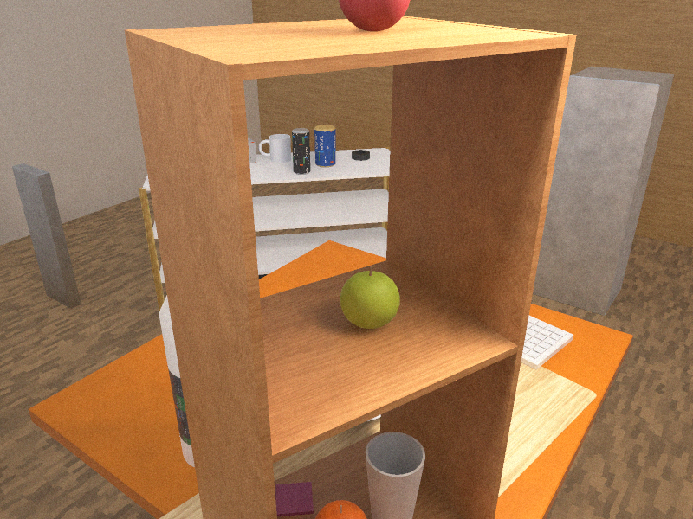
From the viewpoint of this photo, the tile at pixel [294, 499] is 73.7 centimetres away.
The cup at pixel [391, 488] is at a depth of 64.5 centimetres.
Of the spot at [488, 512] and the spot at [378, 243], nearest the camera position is the spot at [488, 512].
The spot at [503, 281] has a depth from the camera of 55.7 centimetres.
